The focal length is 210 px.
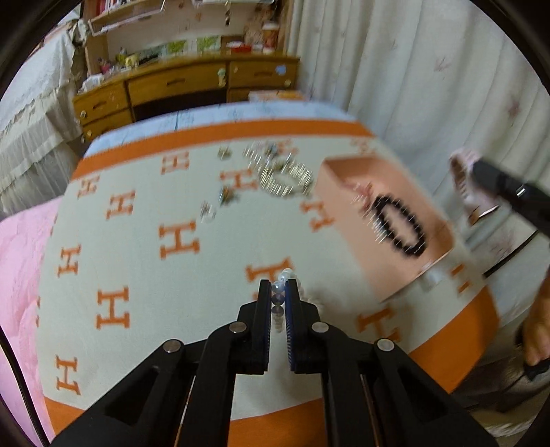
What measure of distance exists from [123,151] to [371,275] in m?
0.456

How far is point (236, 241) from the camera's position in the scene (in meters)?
0.223

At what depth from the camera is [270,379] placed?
148 mm

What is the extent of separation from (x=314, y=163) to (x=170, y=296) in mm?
271

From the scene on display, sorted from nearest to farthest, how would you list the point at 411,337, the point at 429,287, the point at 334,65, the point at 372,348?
the point at 372,348
the point at 411,337
the point at 429,287
the point at 334,65

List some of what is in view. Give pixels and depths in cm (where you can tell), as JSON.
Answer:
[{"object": "strap", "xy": [461, 179]}, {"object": "pink tray", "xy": [347, 179], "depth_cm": 29.4}, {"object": "H-patterned cloth", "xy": [144, 261], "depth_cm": 19.7}, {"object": "pink bedcover", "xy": [21, 268]}, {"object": "black bead bracelet", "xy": [399, 227]}, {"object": "wooden desk", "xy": [179, 83], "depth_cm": 72.3}]

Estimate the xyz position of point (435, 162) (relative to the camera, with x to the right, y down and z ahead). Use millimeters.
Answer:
(401, -176, 390)

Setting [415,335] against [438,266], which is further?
[438,266]

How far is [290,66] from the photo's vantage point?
31.15 inches

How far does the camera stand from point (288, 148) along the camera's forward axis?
1.097ft

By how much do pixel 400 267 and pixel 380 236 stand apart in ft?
0.155

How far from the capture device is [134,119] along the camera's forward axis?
78.6 centimetres

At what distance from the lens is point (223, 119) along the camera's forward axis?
389mm

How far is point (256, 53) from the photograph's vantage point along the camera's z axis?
758 mm

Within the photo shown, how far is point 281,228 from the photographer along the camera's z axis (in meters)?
0.238

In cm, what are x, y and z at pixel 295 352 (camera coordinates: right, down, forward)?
(0.8, 4.3, 6.8)

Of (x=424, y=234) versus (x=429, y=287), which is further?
(x=424, y=234)

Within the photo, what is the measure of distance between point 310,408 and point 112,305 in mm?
214
